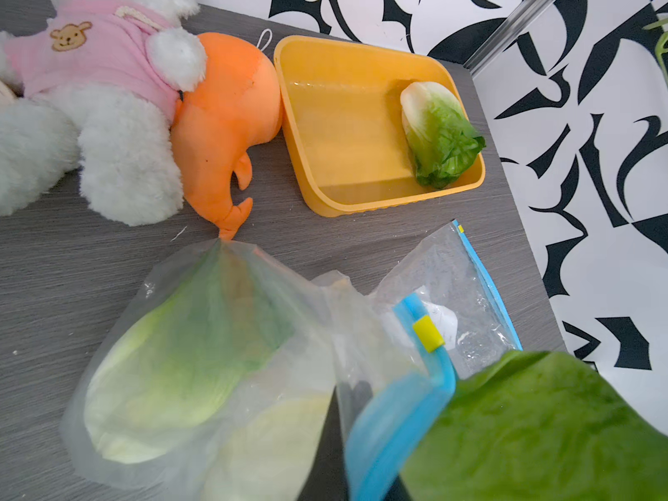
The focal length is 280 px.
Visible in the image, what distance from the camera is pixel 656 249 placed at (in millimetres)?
478

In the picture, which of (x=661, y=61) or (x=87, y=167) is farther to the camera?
(x=661, y=61)

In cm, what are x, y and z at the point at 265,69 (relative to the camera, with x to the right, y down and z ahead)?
(-7.8, -19.7, 32.4)

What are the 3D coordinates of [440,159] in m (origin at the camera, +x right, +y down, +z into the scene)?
(0.167, -0.134, 0.426)

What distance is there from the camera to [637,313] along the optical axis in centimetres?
51.8

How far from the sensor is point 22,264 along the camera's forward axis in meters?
0.276

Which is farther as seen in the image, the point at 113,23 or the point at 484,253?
the point at 484,253

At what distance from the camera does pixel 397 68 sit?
0.483 meters

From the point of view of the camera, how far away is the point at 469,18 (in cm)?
58.2

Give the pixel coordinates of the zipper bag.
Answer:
(320,294)

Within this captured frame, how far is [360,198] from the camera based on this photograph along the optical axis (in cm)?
44.3

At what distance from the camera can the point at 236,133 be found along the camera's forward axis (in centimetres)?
31.9

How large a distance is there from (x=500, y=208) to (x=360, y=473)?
0.661 m

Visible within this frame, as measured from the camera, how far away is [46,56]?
0.251 metres

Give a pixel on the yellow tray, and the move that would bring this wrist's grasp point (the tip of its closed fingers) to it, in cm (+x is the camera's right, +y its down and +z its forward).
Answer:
[342, 130], offset (1.1, -23.5, 36.3)

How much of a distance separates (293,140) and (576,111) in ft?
1.972

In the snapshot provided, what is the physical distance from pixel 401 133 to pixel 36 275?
52.1cm

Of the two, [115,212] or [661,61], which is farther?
[661,61]

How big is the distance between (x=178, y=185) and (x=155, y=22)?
18.2 cm

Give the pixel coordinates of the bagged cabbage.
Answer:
[181,359]
